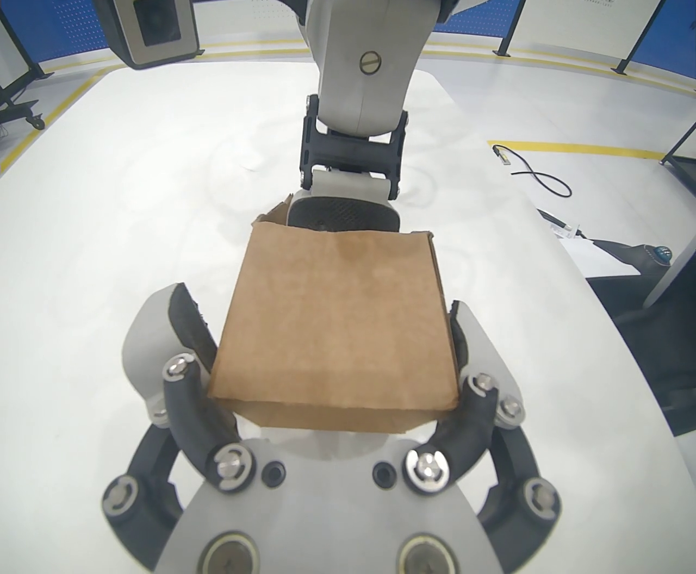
**Question:** How much distance separates the camera from point 586,342, in cm? Number only.
**Answer:** 18.6

**Question:** How far away from the viewer does point 579,328 sit, in cm? Number only.
**Answer:** 19.2

**Question:** Assess if point 87,504 is at a larger distance from the camera than point 145,451.
**Answer:** yep

**Question:** From the viewpoint of this shot, is point 518,105 under 400 cm away?
**Answer:** yep

**Question:** Work out how far the carton at 337,314 is from the camera's viewpoint. [cm] Number only.
**Answer:** 9.3

**Question:** In this picture, how far from the camera is point 289,122, in cm? Number only.
**Answer:** 33.3

**Question:** Is point 342,285 in excess of 20 cm from the lens?
**Answer:** nope

